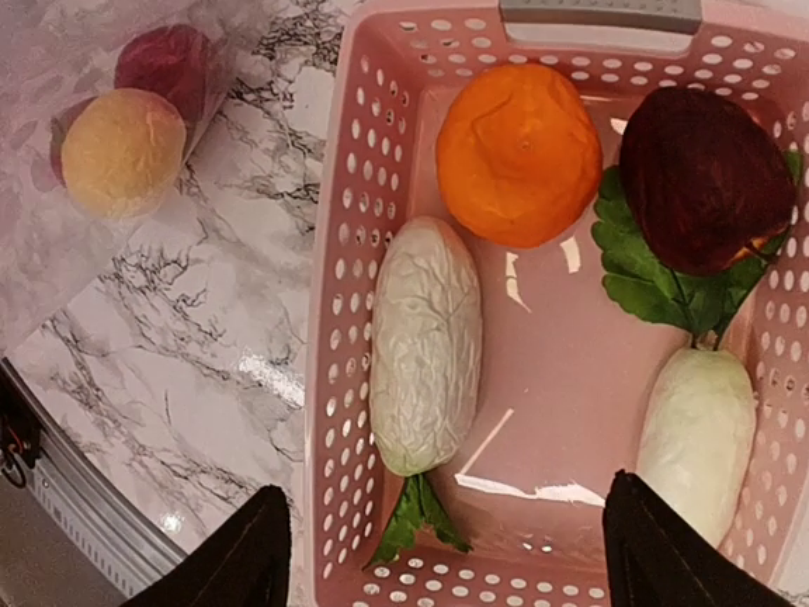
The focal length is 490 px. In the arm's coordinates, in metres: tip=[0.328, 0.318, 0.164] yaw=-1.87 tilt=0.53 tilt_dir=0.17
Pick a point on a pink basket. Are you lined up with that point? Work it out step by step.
Pink basket: pixel (336, 284)
Spot straight below the gripper: (517, 368)
Gap right in the image ≈ -0.067 m
Gap up in the image ≈ 0.046 m
Image right, in the arm's axes = (cos(yaw), sin(yaw)) = (cos(-1.87), sin(-1.87)) = (-0.295, -0.956)
Image up, in the arm's axes = (-sin(yaw), cos(yaw)) = (0.956, -0.295)
Move = gap right * image right + gap up * image up = -0.067 * (-0.295, -0.956) + 0.046 * (0.956, -0.295) = (0.064, 0.050) m
Goal = tip + move = (0.328, 0.318) + (0.064, 0.050) = (0.392, 0.368) m
Length of the move = sqrt(0.064^2 + 0.050^2) = 0.081 m
Lined up (within 0.02 m)? 0.081 >= 0.02, so no
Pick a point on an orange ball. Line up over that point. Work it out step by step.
Orange ball: pixel (518, 153)
Spot straight below the gripper: (517, 368)
Gap right in the image ≈ 0.007 m
Gap up in the image ≈ 0.099 m
Image right, in the arm's axes = (cos(yaw), sin(yaw)) = (cos(-1.87), sin(-1.87)) = (-0.295, -0.956)
Image up, in the arm's axes = (-sin(yaw), cos(yaw)) = (0.956, -0.295)
Move = gap right * image right + gap up * image up = 0.007 * (-0.295, -0.956) + 0.099 * (0.956, -0.295) = (0.093, -0.036) m
Goal = tip + move = (0.328, 0.318) + (0.093, -0.036) = (0.421, 0.282) m
Length of the move = sqrt(0.093^2 + (-0.036)^2) = 0.100 m
Lined up before the move (within 0.02 m)? 0.100 >= 0.02, so no
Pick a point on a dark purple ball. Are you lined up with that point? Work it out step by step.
Dark purple ball: pixel (704, 174)
Spot straight below the gripper: (517, 368)
Gap right in the image ≈ 0.080 m
Gap up in the image ≈ 0.086 m
Image right, in the arm's axes = (cos(yaw), sin(yaw)) = (cos(-1.87), sin(-1.87)) = (-0.295, -0.956)
Image up, in the arm's axes = (-sin(yaw), cos(yaw)) = (0.956, -0.295)
Move = gap right * image right + gap up * image up = 0.080 * (-0.295, -0.956) + 0.086 * (0.956, -0.295) = (0.059, -0.102) m
Goal = tip + move = (0.328, 0.318) + (0.059, -0.102) = (0.387, 0.216) m
Length of the move = sqrt(0.059^2 + (-0.102)^2) = 0.118 m
Lined up (within 0.02 m)? 0.118 >= 0.02, so no
